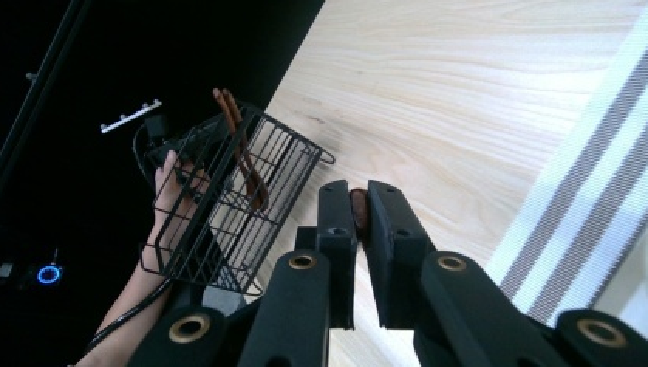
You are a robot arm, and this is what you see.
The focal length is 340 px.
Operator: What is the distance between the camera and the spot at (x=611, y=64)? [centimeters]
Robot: Around 23.2 cm.
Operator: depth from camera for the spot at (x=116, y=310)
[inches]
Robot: Roughly 20.0 in.
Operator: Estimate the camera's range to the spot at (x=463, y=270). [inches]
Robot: 2.6 in, roughly.
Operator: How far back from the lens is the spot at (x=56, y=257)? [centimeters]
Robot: Its depth is about 109.9 cm.
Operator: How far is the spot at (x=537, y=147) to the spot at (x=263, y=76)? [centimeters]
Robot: They're about 105.6 cm apart.
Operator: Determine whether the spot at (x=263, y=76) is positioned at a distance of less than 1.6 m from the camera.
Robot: yes
